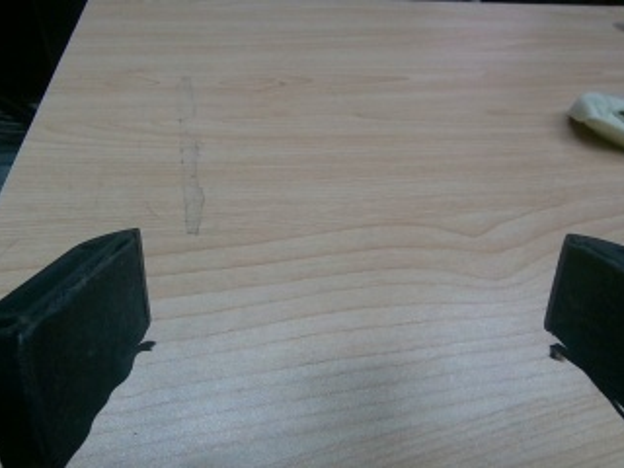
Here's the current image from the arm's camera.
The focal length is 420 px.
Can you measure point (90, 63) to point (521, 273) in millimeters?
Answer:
297
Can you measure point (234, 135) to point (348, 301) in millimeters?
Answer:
125
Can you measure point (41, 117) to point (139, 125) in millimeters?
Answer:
54
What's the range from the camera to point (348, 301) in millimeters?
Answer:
158
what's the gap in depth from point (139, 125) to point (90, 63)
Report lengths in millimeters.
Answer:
54
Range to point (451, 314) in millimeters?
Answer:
156
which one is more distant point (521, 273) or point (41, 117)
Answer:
point (41, 117)
